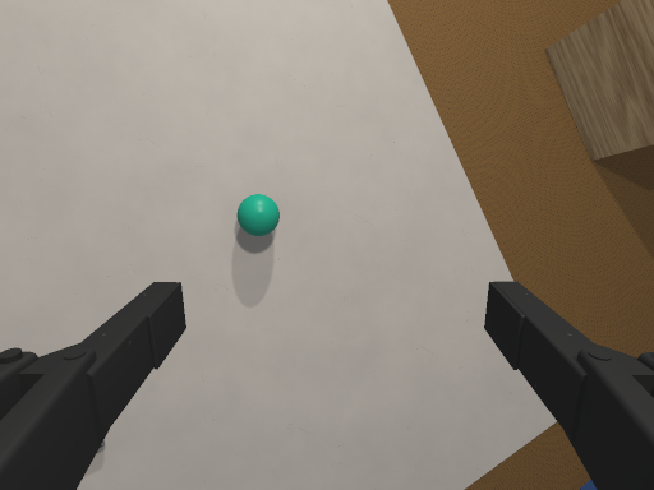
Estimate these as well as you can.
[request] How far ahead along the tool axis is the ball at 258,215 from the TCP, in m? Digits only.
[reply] 0.238
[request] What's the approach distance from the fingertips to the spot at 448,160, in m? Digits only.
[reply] 0.351
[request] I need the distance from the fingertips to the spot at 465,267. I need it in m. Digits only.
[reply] 0.364
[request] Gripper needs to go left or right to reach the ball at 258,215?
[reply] left
